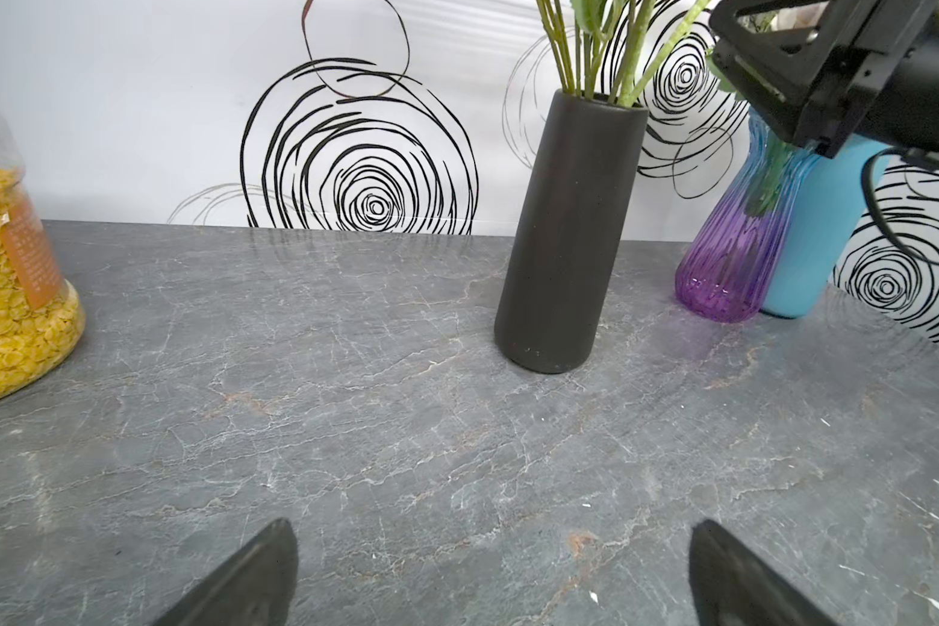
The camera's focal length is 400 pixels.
how far is the black vase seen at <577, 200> away from the gripper tips
Options: 333mm | 237mm
Answer: 237mm
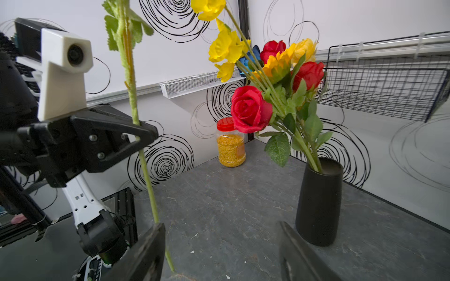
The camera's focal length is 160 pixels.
how far is the black vase away from the gripper tips
Options: 335mm | 587mm | 1028mm
Answer: 335mm
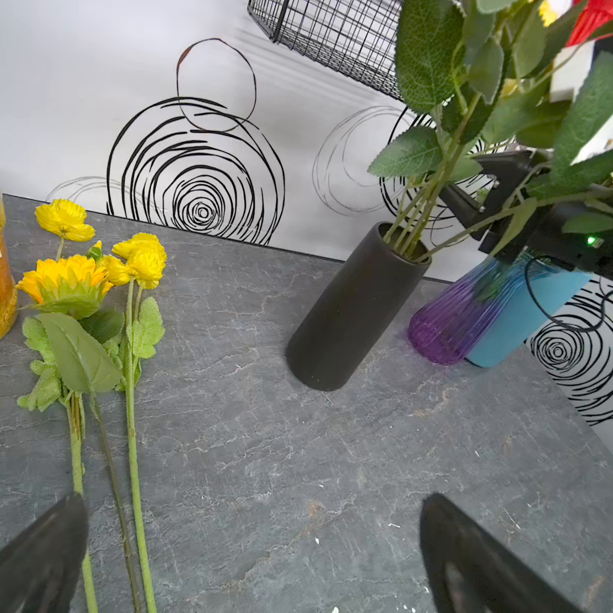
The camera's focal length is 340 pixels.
how far is the fuzzy green stem seen at <131, 358> away from the gripper tips
Options: 319mm | 105mm | 183mm | 556mm
Answer: 319mm
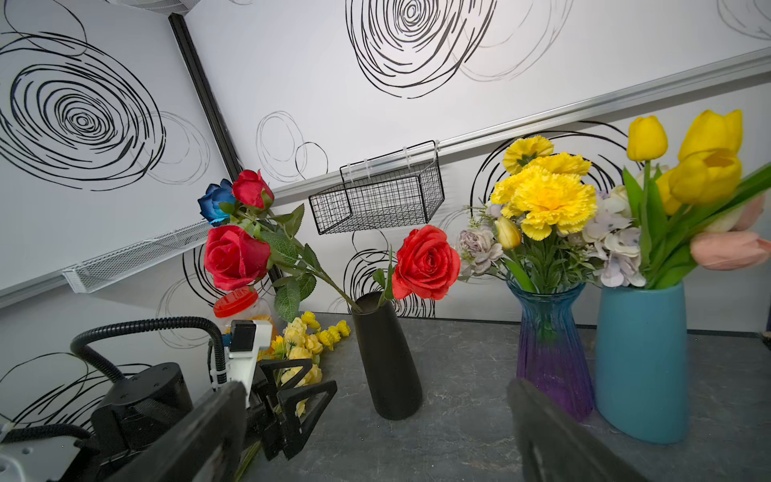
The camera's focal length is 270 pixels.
how far is the blue rose away from the gripper tips
Options: 55mm | 208mm | 405mm | 107mm
Answer: 405mm
